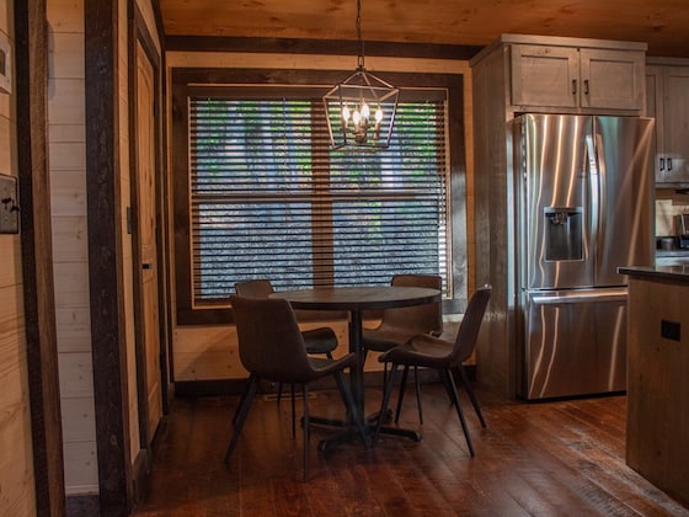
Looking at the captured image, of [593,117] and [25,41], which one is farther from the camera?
[593,117]

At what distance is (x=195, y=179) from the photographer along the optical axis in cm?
406

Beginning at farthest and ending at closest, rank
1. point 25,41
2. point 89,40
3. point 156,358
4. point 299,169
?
point 299,169
point 156,358
point 89,40
point 25,41

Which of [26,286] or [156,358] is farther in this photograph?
[156,358]

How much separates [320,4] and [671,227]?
327 centimetres

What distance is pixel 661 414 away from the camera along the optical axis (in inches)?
88.9

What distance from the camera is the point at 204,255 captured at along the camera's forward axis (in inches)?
161

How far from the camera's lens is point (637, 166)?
3.82m

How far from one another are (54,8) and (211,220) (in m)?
2.02

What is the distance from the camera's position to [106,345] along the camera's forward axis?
2.21 m

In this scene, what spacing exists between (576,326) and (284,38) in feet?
8.96

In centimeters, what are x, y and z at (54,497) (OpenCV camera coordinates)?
(-66, 54, 136)

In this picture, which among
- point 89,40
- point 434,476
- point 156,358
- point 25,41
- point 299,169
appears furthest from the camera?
point 299,169

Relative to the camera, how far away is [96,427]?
223 cm

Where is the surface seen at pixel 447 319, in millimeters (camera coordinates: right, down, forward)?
(754, 447, 4304)

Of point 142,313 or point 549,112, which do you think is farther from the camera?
point 549,112

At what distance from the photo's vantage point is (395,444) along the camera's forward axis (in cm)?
300

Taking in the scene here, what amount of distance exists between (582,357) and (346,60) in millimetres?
2560

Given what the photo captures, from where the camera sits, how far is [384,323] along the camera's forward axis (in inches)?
149

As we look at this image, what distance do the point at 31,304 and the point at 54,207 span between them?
3.30 feet

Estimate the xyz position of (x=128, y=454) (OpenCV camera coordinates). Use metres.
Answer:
(-0.83, 0.76, 2.30)

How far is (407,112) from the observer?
13.9ft

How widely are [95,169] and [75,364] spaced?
0.73m
